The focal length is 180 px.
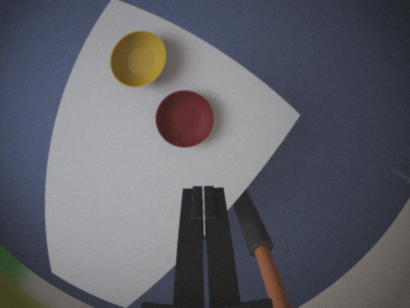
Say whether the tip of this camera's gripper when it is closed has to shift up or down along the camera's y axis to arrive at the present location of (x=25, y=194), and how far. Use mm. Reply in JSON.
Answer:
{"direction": "down", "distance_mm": 409}

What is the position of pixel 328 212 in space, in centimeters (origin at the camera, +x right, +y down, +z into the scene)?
(129.5, 61.2, 145.6)

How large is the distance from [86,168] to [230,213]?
1140 millimetres

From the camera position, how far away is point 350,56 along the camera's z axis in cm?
90.9

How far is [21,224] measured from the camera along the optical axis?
131.7 cm

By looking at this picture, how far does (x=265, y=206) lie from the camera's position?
132.4 centimetres

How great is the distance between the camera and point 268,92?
35.4 cm

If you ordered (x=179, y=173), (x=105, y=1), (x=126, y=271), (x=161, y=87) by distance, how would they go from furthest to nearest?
(x=105, y=1), (x=126, y=271), (x=179, y=173), (x=161, y=87)

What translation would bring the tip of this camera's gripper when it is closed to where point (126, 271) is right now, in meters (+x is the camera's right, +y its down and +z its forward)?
(-0.319, 0.449, 0.441)

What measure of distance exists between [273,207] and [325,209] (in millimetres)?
655

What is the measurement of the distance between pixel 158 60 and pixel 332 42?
1341mm

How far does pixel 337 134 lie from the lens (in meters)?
1.141

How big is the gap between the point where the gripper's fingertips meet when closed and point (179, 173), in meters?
0.296

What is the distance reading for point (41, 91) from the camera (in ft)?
2.812

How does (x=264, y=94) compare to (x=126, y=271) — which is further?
(x=126, y=271)

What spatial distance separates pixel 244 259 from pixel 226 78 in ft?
5.918

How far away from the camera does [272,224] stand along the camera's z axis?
1.413 metres

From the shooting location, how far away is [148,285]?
60.5 cm

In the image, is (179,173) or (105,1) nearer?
(179,173)

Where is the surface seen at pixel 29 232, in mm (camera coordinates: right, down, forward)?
(-2398, 1083, 1374)

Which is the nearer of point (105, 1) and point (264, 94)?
point (264, 94)

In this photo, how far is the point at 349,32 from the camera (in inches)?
32.70

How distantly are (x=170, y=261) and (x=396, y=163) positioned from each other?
282.8 cm

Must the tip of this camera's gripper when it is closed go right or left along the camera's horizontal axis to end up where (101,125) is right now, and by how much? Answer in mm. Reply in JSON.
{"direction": "left", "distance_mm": 238}

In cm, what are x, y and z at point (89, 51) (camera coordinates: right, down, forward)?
(-25.9, -22.9, 28.9)

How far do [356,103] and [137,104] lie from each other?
161.5 centimetres

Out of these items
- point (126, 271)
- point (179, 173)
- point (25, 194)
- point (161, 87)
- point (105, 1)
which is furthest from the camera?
point (25, 194)
